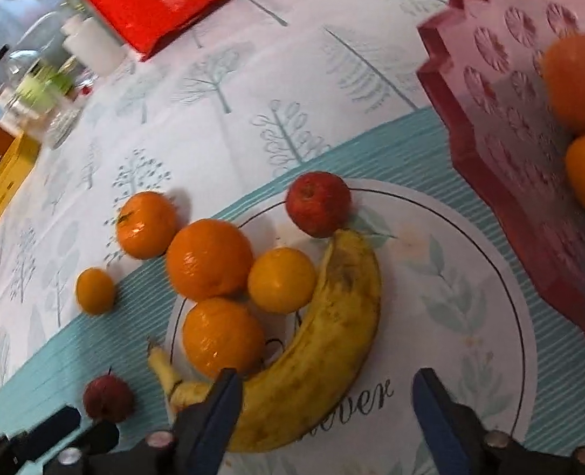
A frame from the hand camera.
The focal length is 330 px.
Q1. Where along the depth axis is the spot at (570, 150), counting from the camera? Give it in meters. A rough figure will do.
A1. 0.12 m.

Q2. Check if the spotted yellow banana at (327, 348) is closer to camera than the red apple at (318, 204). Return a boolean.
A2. True

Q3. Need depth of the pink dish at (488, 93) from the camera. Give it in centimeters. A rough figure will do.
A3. 13 cm.

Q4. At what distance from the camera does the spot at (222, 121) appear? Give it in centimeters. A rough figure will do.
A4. 25 cm.

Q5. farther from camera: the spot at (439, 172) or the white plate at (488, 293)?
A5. The spot at (439, 172).

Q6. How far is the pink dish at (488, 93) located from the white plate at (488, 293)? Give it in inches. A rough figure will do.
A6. 4 in.

